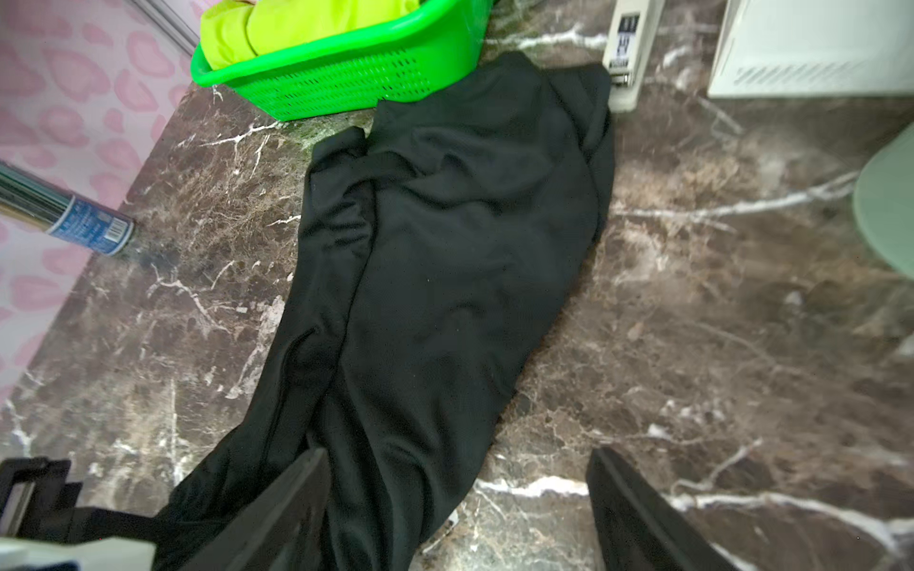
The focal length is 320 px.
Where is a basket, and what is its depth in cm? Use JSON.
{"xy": [395, 60], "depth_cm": 30.1}
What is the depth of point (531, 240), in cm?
24.8
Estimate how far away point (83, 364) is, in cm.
43.4
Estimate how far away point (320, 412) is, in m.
0.255
